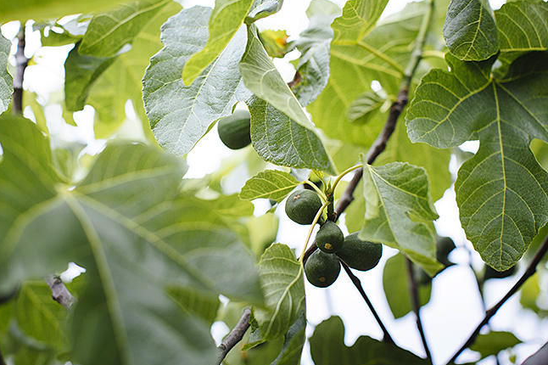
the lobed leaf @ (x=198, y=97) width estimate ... 8.9 cm
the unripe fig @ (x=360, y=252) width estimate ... 3.3 cm
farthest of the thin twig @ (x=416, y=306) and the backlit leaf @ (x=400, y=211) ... the thin twig
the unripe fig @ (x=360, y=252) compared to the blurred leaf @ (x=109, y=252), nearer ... the blurred leaf
